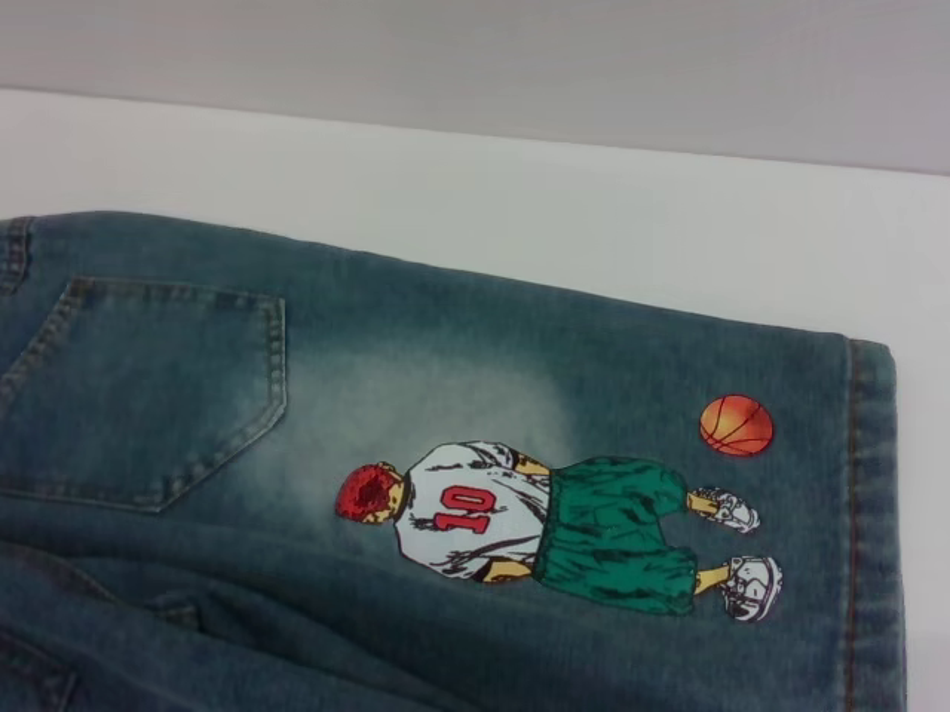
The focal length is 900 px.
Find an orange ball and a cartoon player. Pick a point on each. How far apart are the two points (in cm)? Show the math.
Orange ball: at (736, 429), depth: about 34.8 cm
Cartoon player: at (480, 512), depth: about 34.2 cm
Offset in the image plane: about 10.4 cm
Depth offset = 34.8 - 34.2 = 0.6 cm
Straight-line distance = sqrt(offset in the image plane^2 + depth offset^2) = sqrt(10.4^2 + 0.6^2) = 10.4 cm
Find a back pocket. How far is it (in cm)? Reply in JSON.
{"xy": [146, 381], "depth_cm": 39.9}
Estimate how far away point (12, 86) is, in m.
0.57
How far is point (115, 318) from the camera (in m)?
0.42
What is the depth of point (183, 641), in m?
0.29
